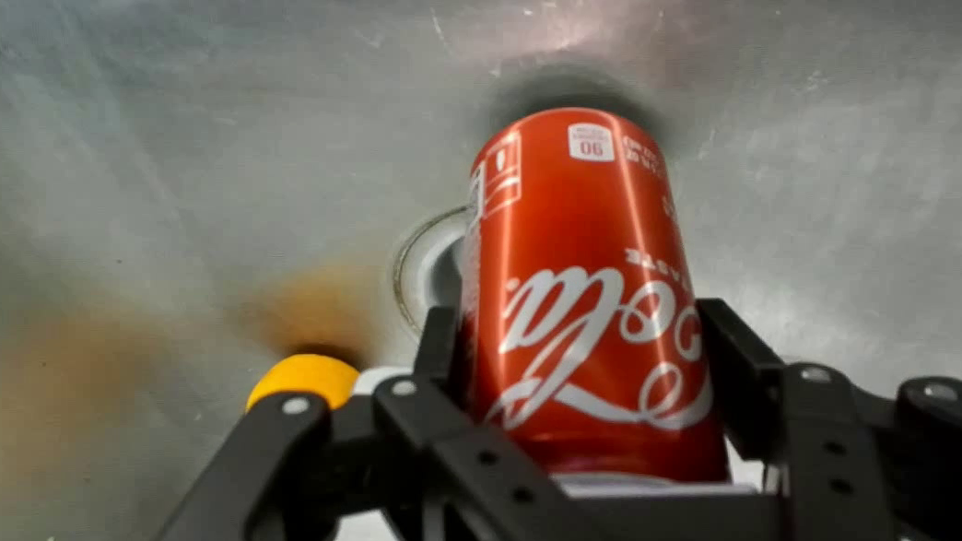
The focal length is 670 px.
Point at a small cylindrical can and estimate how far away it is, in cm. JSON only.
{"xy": [580, 329], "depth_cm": 13.2}
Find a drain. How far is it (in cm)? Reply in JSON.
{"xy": [426, 274], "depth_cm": 26.6}
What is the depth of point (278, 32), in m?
0.188
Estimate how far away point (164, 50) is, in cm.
19.8
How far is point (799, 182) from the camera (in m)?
0.194
